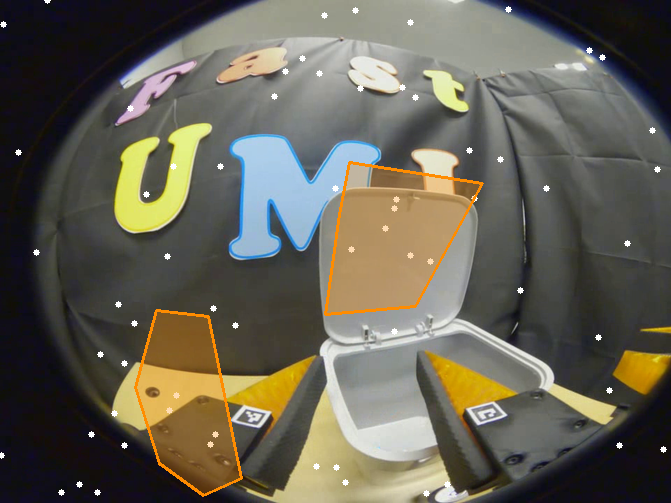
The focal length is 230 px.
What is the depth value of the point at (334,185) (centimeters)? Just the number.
55.0

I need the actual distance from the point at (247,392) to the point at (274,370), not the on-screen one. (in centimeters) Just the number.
56.3

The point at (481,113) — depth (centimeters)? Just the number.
65.0

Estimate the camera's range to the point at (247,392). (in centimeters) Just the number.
8.8

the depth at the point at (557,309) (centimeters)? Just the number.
42.4

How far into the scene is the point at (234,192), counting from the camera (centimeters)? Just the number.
49.0

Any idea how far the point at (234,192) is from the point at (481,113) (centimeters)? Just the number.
103.5

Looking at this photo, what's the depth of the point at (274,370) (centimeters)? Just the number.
54.3

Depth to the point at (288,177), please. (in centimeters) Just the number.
51.8

